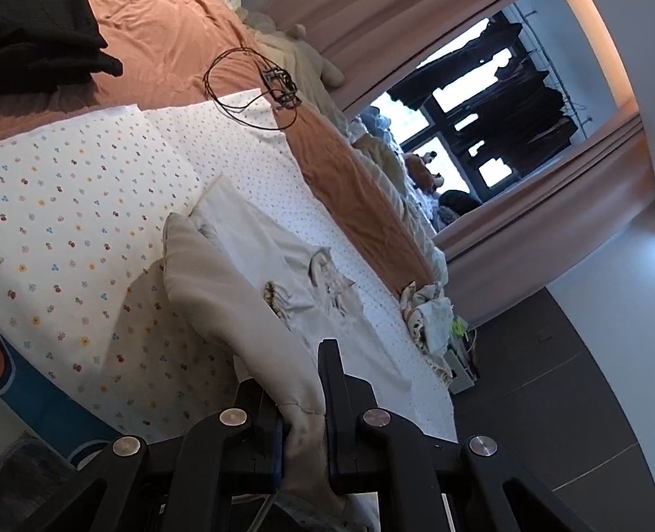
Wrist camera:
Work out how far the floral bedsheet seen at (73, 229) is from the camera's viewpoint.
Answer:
Roughly 27.7cm.
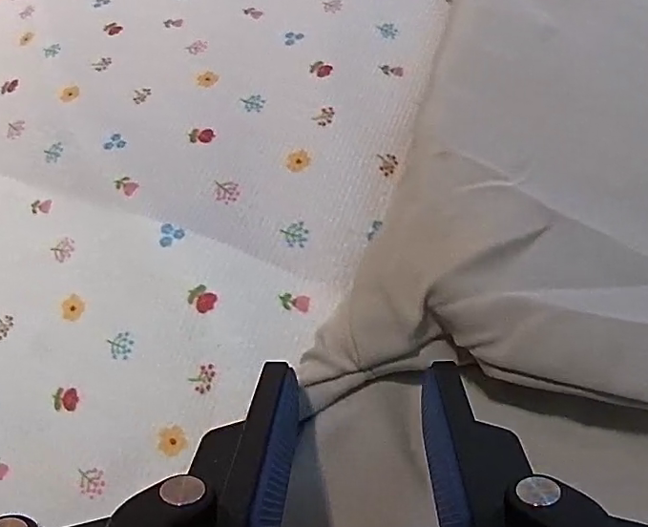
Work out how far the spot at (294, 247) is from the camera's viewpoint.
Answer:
Roughly 15.5cm.
